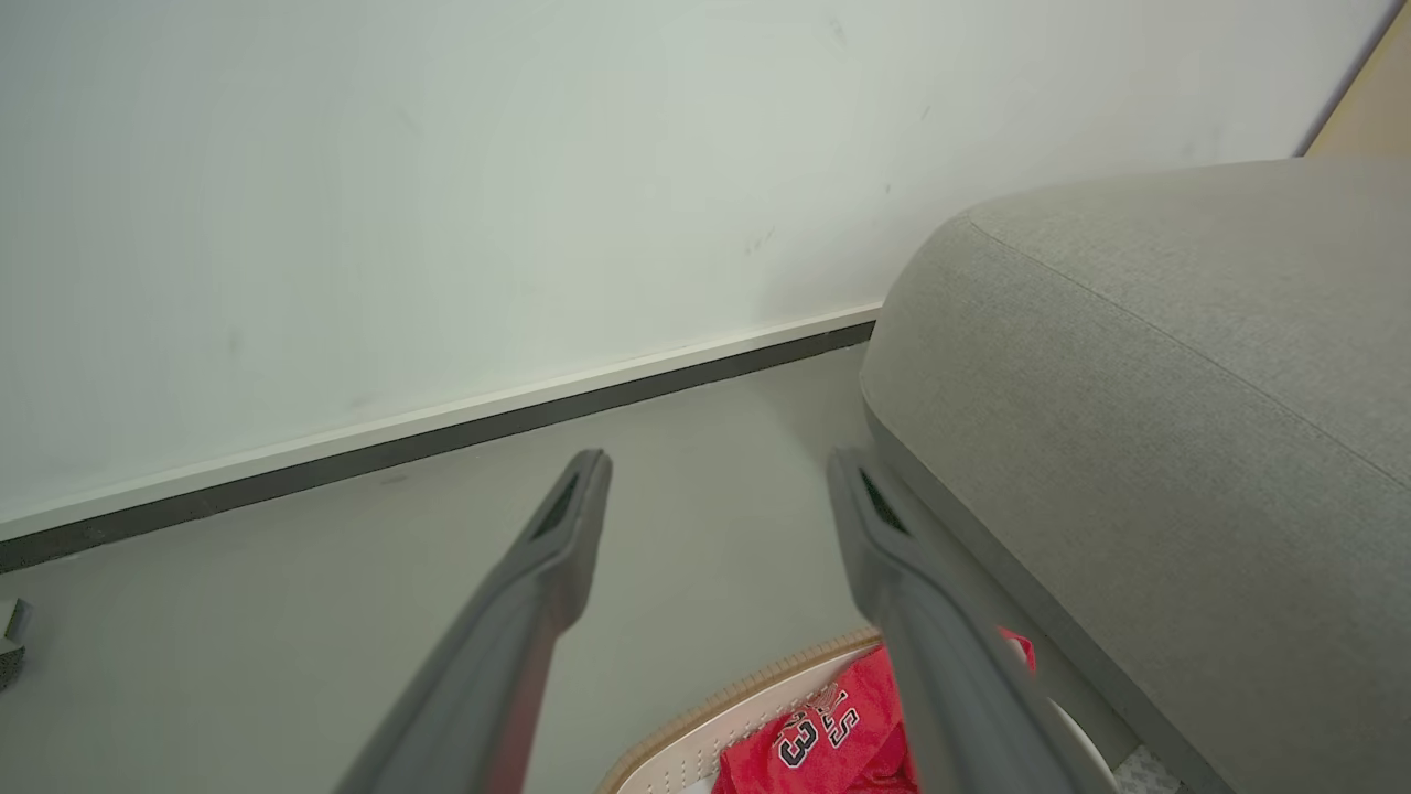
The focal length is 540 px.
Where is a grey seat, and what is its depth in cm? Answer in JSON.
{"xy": [1139, 365], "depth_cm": 36.1}
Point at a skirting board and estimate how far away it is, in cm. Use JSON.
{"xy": [139, 508], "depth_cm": 52.4}
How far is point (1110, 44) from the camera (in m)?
0.703
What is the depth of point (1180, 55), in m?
0.771
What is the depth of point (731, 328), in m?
0.745
